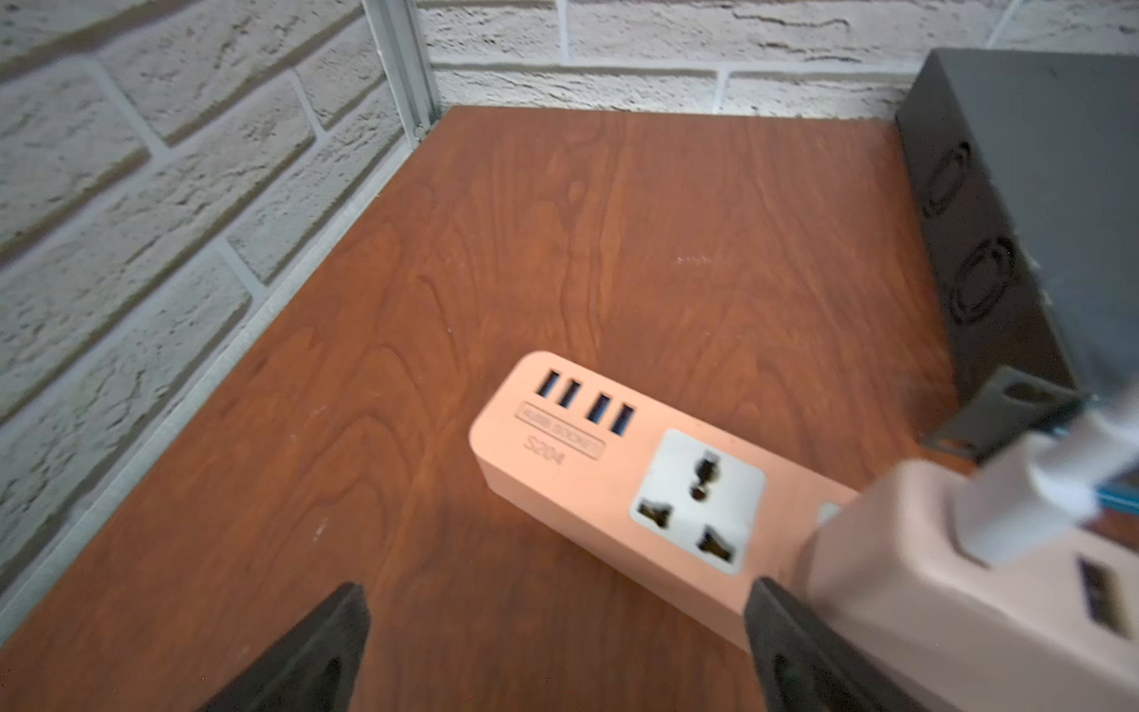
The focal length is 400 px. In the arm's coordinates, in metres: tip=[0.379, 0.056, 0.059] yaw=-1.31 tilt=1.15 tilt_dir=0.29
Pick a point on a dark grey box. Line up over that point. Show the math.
Dark grey box: at (1018, 127)
Spot straight below the gripper: (570, 627)
Error right in the picture ≈ 0.237 m
Error up in the picture ≈ 0.200 m
Picture right, in the arm's axes = (cos(yaw), sin(yaw)) = (cos(-1.31), sin(-1.31)) = (0.258, -0.966)
Picture up, in the arm's axes = (-sin(yaw), cos(yaw)) = (0.966, 0.258)
Move = error right · picture right + error up · picture up = 0.237 · (0.258, -0.966) + 0.200 · (0.966, 0.258) = (0.254, -0.177) m
Target = tip + move = (0.379, 0.056) + (0.254, -0.177) = (0.633, -0.121) m
Length of the move = √(0.254² + (-0.177)²) = 0.310 m
Lined up already (within 0.02 m)? 0.310 ≥ 0.02, so no
